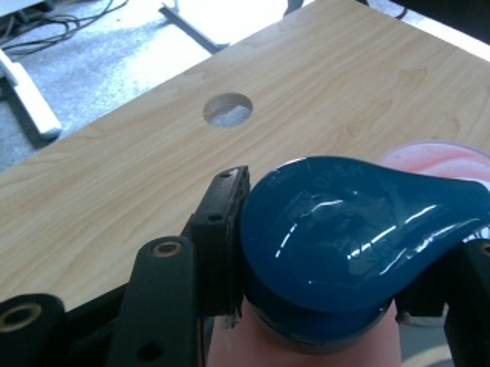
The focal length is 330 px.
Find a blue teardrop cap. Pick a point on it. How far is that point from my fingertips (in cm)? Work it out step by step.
Where the fingertips would meet: pixel (308, 205), depth: about 11.4 cm
Blue teardrop cap: pixel (351, 222), depth: about 7.4 cm
Forward = object depth - fingertip depth = 7.4 - 11.4 = -4.0 cm
Right of the fingertips: about 0.6 cm
Down from the fingertips: about 0.1 cm
Distance = sqrt(forward^2 + right^2 + down^2) = sqrt((-4.0)^2 + 0.6^2 + 0.1^2) = 4.0 cm
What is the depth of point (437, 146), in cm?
20.2
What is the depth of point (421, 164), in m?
0.194
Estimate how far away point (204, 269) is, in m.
0.077
